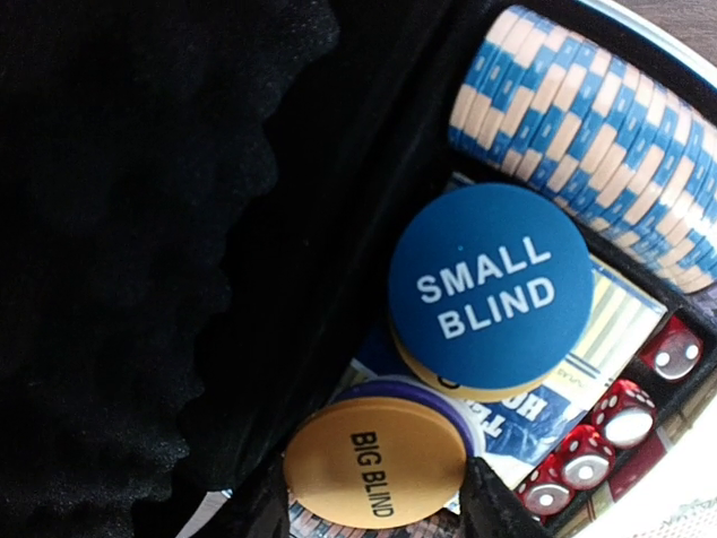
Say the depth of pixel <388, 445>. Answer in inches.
Approx. 3.3 inches

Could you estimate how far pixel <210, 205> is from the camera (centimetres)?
Approx. 6.9 centimetres

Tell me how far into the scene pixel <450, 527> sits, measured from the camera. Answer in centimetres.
Approx. 10.5 centimetres

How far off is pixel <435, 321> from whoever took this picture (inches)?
Approx. 3.4 inches

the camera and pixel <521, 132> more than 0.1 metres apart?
No

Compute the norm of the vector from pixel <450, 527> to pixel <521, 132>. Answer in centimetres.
Approx. 12.0 centimetres

